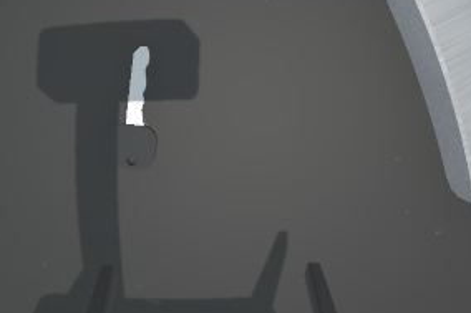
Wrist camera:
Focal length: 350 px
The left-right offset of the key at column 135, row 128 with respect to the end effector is 30 mm to the left.
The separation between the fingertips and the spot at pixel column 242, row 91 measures 72 mm.
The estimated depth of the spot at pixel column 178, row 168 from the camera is 143 mm.
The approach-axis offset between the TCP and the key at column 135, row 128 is 43 mm.
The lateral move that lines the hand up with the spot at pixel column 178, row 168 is 13 mm to the left.
